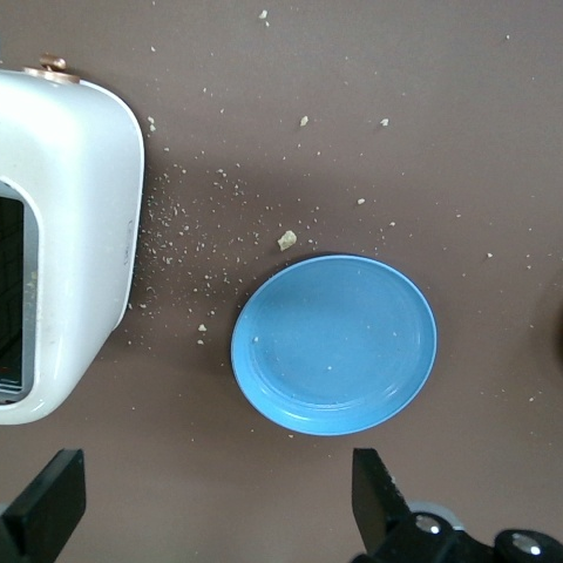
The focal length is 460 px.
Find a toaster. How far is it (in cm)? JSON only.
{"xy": [32, 151], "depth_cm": 23.7}
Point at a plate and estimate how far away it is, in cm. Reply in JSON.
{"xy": [334, 339], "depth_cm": 45.3}
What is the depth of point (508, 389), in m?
0.483
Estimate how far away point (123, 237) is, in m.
0.358
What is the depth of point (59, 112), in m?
0.244
